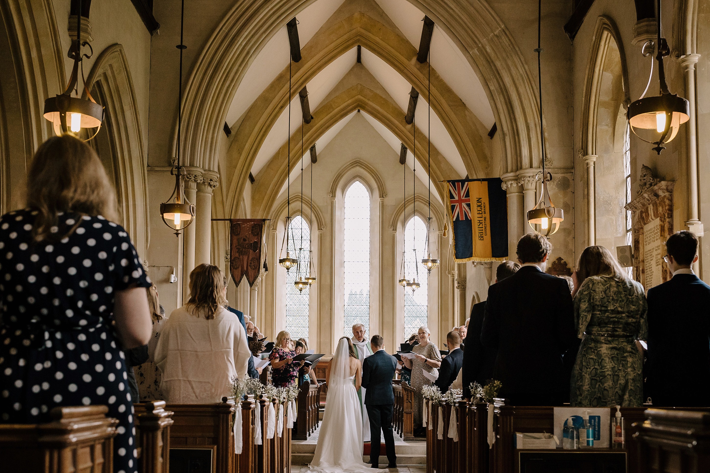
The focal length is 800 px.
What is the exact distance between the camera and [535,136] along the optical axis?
10213 millimetres

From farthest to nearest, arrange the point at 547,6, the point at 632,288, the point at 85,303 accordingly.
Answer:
the point at 547,6, the point at 632,288, the point at 85,303

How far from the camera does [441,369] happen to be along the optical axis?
317 inches

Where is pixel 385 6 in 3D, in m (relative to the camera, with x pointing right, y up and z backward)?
(0.51, 3.87, -13.43)

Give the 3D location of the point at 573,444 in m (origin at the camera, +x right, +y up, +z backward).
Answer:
(0.94, -0.90, -3.49)

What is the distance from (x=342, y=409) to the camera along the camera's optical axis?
845cm

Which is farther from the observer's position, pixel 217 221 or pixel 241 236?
pixel 217 221

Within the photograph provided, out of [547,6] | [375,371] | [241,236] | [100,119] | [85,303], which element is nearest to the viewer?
[85,303]

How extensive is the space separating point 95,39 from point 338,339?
13952 millimetres

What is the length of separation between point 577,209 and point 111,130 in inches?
226

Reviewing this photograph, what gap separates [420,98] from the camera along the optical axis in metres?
15.3

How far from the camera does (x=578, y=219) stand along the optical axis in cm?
989

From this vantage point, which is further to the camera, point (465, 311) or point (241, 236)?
point (465, 311)

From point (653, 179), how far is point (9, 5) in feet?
19.2

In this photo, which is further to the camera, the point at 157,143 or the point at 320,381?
the point at 320,381

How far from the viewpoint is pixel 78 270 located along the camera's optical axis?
6.53 ft

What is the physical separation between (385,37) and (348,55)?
263 centimetres

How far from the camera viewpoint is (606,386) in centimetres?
378

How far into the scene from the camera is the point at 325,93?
56.4ft

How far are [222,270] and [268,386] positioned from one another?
1118cm

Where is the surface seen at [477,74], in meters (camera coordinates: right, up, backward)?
(1.62, 2.13, -10.57)

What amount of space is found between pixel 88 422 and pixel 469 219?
8965mm

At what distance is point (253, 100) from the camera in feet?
47.0
